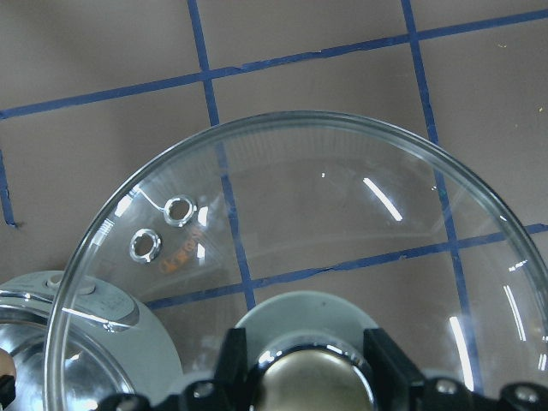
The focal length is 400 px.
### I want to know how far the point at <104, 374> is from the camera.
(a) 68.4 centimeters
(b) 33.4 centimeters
b

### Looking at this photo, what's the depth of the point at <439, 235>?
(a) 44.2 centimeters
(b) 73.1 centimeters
a

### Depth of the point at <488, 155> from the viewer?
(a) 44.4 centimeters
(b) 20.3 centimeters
a

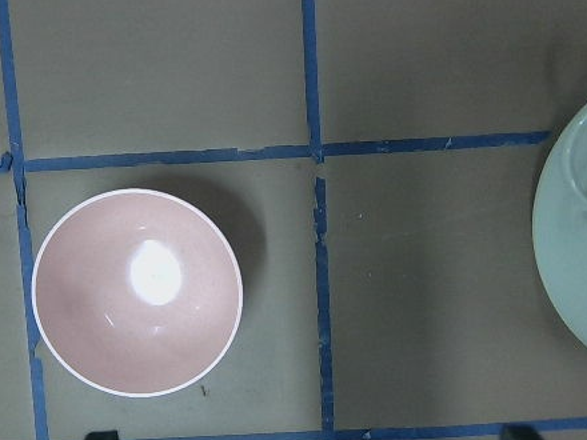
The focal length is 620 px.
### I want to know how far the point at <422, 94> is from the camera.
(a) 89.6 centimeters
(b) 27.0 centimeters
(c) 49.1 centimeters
c

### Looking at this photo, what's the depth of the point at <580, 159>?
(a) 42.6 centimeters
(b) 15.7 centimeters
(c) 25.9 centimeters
a

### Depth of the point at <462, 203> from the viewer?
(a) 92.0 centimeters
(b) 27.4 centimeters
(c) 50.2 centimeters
c

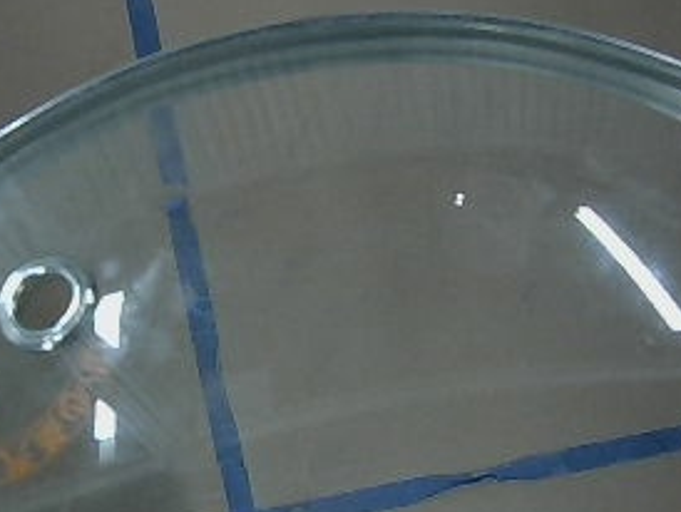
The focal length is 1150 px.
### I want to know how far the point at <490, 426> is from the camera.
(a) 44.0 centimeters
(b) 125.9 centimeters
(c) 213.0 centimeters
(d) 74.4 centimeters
a

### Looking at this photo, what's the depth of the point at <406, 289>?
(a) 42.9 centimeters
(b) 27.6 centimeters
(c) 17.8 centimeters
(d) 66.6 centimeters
a

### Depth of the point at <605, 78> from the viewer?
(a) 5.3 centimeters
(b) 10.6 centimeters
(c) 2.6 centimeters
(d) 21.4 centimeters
d

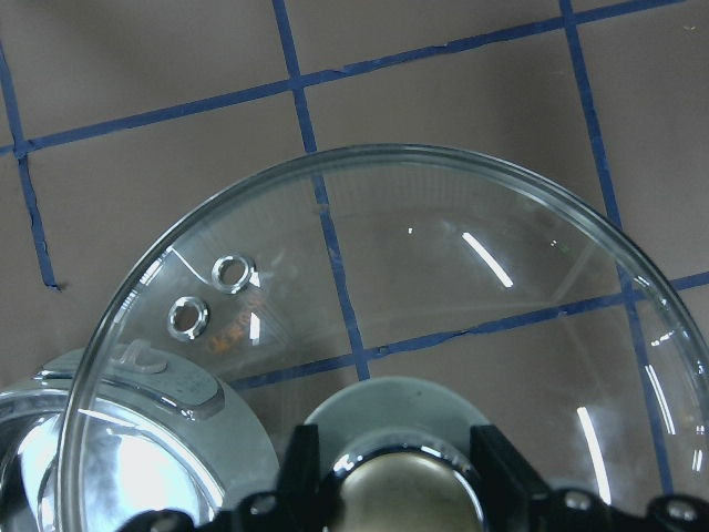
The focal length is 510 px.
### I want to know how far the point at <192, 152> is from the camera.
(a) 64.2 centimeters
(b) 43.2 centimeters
b

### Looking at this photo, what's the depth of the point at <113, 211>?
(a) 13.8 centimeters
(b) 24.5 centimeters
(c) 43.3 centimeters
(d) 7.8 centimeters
c

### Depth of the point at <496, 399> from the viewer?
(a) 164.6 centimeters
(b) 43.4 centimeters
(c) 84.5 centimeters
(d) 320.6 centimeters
b

